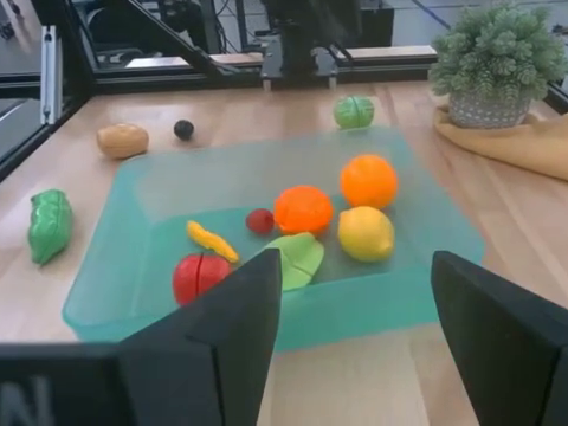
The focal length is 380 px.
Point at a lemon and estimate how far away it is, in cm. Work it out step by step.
Location: (366, 230)
Edge pixels: (337, 233), (393, 233)
Size in the image = 393 - 337 = 56 px
Actual size ≈ 4.4 cm
Depth = focal length * actual size / size in the image = 380 * 4.4 / 56 = 29.9 cm
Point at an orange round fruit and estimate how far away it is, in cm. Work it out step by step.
Location: (369, 184)
Edge pixels: (340, 178), (397, 183)
Size in the image = sqrt((397 - 340)^2 + (183 - 178)^2) = 57 px
Actual size ≈ 5.3 cm
Depth = focal length * actual size / size in the image = 380 * 5.3 / 57 = 35.3 cm
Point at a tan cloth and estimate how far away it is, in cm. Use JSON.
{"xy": [553, 147], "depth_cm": 41.4}
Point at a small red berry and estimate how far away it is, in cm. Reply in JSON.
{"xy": [258, 220], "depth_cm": 34.5}
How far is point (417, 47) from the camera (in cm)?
74.1
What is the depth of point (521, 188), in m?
0.398
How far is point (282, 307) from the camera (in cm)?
22.0
